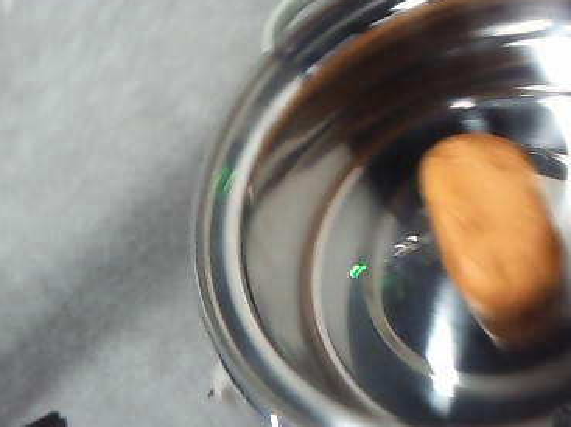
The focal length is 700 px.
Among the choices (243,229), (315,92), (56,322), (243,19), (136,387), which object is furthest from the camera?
(243,19)

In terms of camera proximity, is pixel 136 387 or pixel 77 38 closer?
pixel 136 387

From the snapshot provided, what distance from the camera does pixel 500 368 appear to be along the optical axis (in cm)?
32.7

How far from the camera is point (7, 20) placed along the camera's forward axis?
0.710 m

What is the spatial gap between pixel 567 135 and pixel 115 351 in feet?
1.024

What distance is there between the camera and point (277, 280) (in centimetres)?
32.5

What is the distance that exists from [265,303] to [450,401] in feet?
0.343

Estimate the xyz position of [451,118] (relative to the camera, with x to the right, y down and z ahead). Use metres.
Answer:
(0.086, -0.049, 0.365)

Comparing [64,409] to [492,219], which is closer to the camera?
[492,219]

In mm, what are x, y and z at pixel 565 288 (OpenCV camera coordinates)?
(134, 36, 330)

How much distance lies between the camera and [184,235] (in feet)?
1.622

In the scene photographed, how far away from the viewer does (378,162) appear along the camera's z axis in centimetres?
36.4

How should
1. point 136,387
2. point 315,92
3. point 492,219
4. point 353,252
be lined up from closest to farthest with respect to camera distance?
point 492,219 < point 315,92 < point 353,252 < point 136,387

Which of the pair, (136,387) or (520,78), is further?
(136,387)

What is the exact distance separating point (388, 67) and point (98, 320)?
272mm

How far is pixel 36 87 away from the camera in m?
0.642

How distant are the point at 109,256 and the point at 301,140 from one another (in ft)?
0.756

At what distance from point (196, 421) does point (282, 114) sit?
20.2cm

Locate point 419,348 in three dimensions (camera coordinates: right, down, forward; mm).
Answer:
(67, 68, 347)

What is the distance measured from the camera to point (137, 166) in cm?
54.4

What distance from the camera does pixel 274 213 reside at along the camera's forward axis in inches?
13.05

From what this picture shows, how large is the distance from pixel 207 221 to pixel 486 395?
0.154 meters

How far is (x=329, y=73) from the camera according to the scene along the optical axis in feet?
1.118
